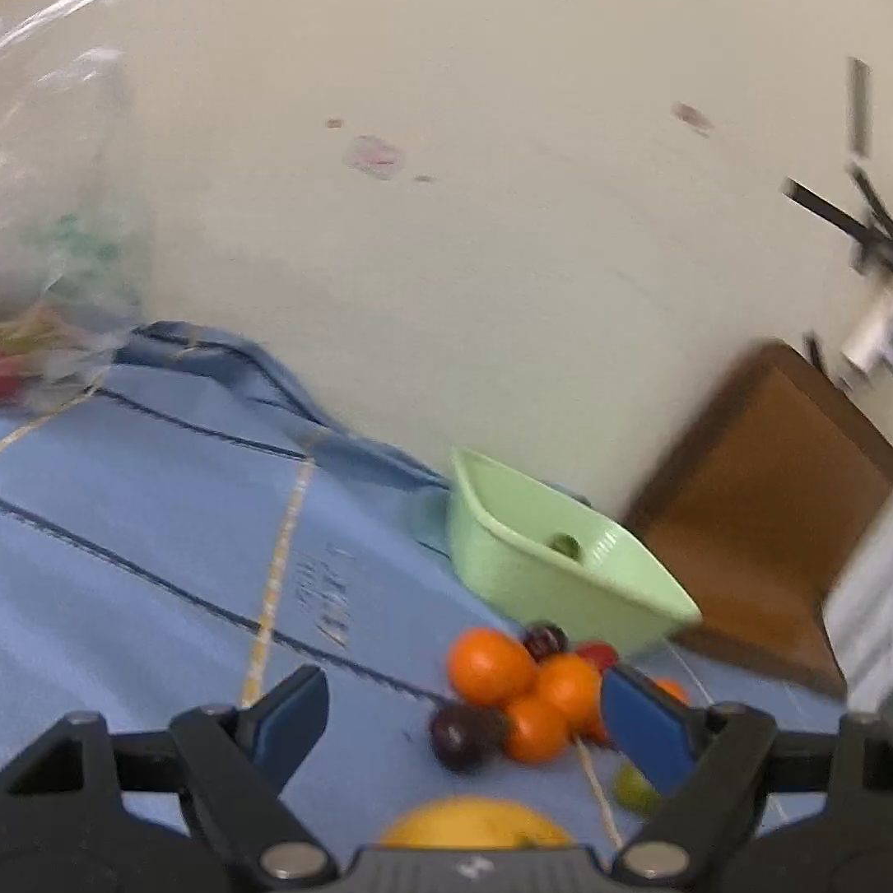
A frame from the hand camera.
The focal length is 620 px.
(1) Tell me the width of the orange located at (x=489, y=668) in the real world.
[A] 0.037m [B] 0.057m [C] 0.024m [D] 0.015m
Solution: A
